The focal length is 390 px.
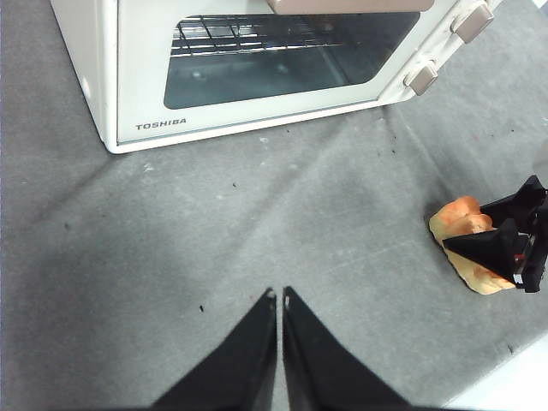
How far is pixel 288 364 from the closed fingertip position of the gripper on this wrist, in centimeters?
3.6

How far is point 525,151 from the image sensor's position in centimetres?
58.9

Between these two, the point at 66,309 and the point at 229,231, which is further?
the point at 229,231

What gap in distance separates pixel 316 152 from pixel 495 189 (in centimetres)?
26.2

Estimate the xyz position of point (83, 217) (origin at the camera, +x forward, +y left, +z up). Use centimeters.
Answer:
(31.4, 15.8, -0.9)

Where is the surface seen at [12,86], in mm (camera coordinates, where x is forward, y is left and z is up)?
(345, 237, 106)

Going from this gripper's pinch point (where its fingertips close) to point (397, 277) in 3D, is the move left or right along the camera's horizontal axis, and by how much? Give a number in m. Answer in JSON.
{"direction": "right", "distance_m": 0.119}

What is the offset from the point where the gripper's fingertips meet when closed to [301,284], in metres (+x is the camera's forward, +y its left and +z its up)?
(0.221, -0.019, -0.045)

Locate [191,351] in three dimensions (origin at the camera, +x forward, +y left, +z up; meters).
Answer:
(0.296, 0.068, -0.110)

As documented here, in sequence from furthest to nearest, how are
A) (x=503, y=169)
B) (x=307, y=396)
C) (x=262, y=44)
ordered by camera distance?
1. (x=503, y=169)
2. (x=262, y=44)
3. (x=307, y=396)

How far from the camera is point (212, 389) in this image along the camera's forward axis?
69mm

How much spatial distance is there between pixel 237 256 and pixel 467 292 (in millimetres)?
255

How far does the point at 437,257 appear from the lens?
1.404 ft

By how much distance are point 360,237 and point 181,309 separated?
193 mm

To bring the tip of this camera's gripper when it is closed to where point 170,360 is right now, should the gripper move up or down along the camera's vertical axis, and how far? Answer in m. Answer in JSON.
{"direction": "down", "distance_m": 0.087}

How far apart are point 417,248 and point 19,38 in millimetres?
451

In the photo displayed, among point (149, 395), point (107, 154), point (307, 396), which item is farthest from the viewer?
point (107, 154)

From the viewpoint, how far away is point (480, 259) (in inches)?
15.05

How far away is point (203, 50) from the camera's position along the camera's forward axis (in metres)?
0.411

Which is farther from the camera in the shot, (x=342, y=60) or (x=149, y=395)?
(x=342, y=60)

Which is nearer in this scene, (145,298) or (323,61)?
(145,298)

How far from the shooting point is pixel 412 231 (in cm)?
43.2

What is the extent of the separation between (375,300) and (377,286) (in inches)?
0.57

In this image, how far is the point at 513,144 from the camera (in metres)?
0.586

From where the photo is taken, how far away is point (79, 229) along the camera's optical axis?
0.309 m

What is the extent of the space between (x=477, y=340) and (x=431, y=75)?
0.280m

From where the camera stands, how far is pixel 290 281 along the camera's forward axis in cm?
35.2
